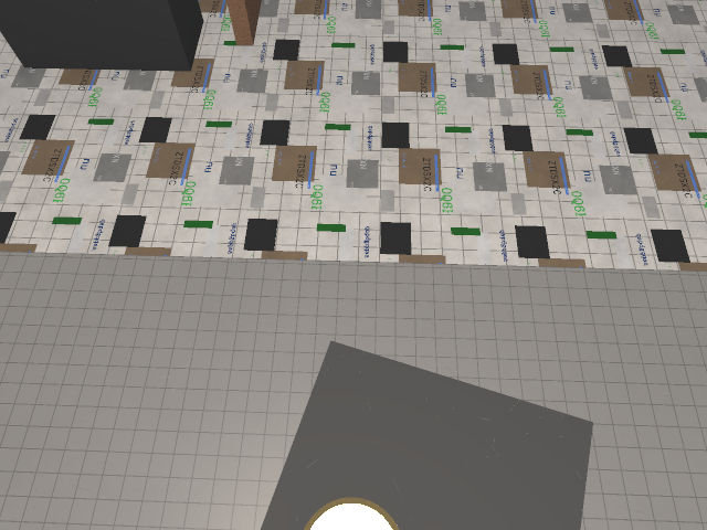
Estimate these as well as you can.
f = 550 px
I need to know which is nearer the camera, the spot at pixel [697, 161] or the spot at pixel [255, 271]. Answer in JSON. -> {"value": "spot at pixel [255, 271]"}
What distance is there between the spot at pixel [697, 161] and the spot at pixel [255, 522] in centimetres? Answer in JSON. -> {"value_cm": 148}
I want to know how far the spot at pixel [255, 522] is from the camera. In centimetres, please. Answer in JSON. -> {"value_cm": 46}
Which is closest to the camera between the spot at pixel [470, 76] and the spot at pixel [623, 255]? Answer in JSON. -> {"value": "spot at pixel [623, 255]"}
